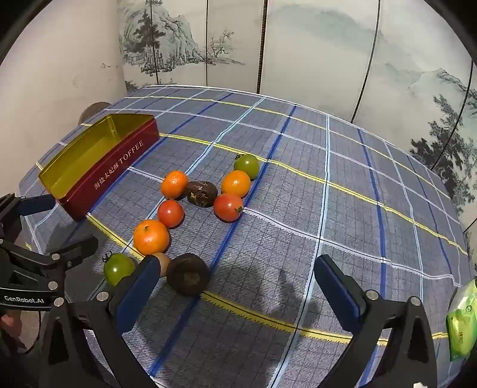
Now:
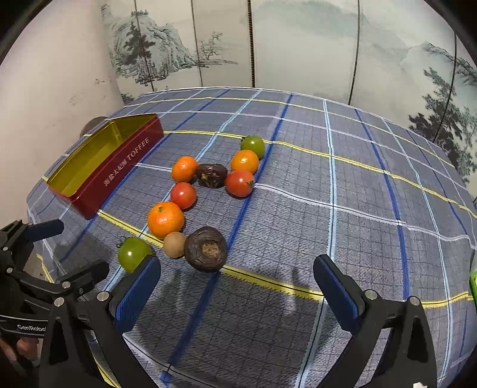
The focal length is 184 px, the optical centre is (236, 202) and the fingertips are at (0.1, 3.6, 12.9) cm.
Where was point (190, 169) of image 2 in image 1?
[179, 186]
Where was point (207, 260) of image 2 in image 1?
[187, 287]
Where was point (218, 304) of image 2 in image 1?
[195, 326]
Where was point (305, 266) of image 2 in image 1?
[282, 299]
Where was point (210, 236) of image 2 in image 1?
[192, 264]
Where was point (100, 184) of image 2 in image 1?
[91, 188]
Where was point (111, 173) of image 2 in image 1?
[102, 176]
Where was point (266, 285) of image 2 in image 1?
[242, 314]
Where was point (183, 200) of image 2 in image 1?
[170, 219]
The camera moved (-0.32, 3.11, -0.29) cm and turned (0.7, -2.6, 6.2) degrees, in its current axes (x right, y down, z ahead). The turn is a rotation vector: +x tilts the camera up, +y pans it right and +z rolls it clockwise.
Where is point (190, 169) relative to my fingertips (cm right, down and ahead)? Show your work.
In image 1: (179, 186)
Lens distortion: small
Corrected for the turn = (179, 186) rotated by (-0.7, 2.6, -6.2) degrees = (187, 194)
Disparity in y = 194 - 169 = 25 px
Pixels from centre = 194 - 202 = -8 px
Depth = (focal length × move down - pixels from centre × move ahead) / disparity = (184 × 3.11 - (-8) × (-0.29)) / 25 = (572.24 - 2.32) / 25 = 569.92 / 25 = 22.8 cm
Right of the camera ≈ -6.0 cm
Down from the camera ≈ -4.2 cm
From the fingertips = (right, down, depth) - fingertips = (-6.0, -4.2, 22.8) - (0.1, 3.6, 12.9) = (-6.1, -7.8, 9.9) cm
Between the fingers? no
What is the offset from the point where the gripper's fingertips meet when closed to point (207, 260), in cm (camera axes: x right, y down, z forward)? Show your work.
In image 1: (187, 287)
Lens distortion: too large to triangulate
Estimated depth ≈ 15.1 cm
Right of the camera ≈ -2.6 cm
Down from the camera ≈ 5.0 cm
From the fingertips = (right, down, depth) - fingertips = (-2.6, 5.0, 15.1) - (0.1, 3.6, 12.9) = (-2.7, 1.4, 2.2) cm
Between the fingers? no
